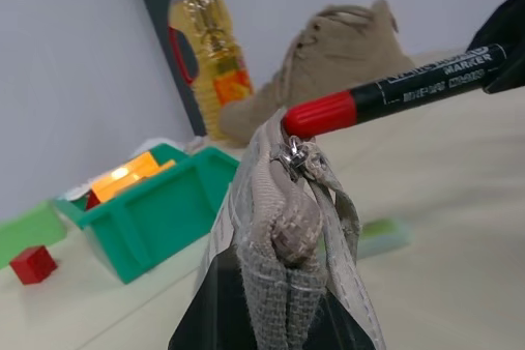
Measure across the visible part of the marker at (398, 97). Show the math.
Actual size ~ 1.7 cm
Opposite edges: (391, 76), (402, 110)
Apparent size = sqrt((402 - 391)**2 + (110 - 76)**2) = 36 px
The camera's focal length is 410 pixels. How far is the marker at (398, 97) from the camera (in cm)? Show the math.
Distance from the camera = focal length * actual size / apparent size = 410 * 1.7 / 36 = 19.4 cm
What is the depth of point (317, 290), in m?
0.064
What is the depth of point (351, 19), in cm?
48.0
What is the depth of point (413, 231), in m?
0.273
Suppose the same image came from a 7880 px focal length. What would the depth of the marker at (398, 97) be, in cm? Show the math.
Distance from the camera = focal length * actual size / apparent size = 7880 * 1.7 / 36 = 372.1 cm
